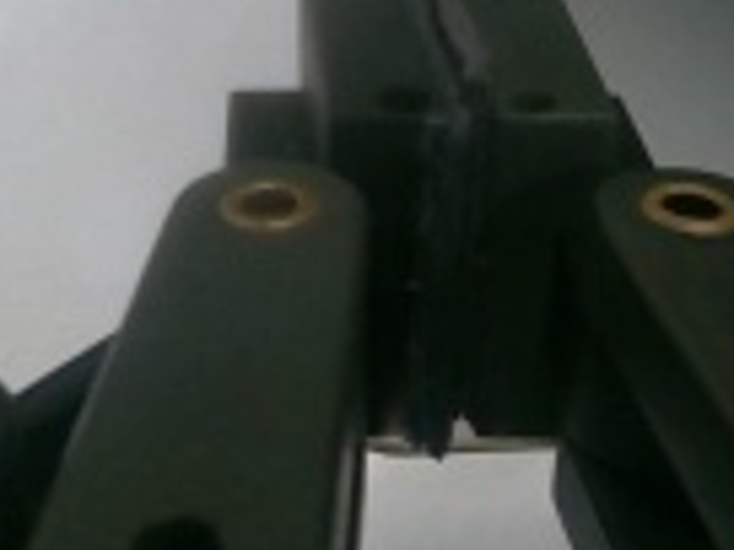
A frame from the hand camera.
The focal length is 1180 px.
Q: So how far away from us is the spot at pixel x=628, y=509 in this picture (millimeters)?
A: Looking through the camera, the spot at pixel x=628, y=509 is about 82 mm away.
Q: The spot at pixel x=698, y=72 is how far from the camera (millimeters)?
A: From where the picture was taken, the spot at pixel x=698, y=72 is about 141 mm away.
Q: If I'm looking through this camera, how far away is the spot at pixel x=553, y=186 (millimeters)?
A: The spot at pixel x=553, y=186 appears at a camera distance of 88 mm.
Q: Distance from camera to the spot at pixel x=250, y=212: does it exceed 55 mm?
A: yes
